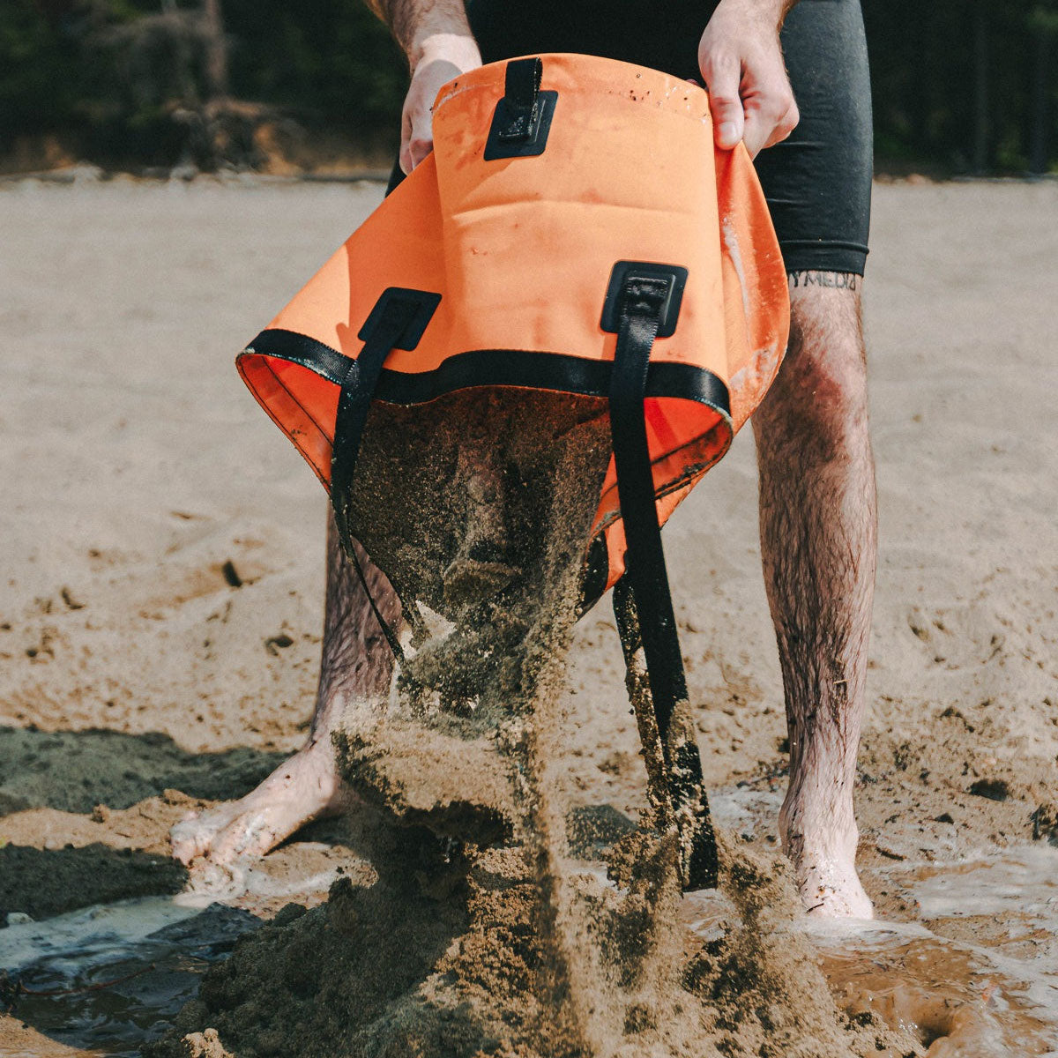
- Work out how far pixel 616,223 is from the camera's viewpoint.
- 123 cm.
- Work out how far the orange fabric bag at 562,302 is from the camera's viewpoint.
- 121 cm.
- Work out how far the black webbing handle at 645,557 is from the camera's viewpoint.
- 121 cm.
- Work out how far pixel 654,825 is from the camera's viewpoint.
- 132 cm.
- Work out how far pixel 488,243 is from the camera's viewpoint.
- 125 cm.
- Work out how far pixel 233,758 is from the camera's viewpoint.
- 180 cm.
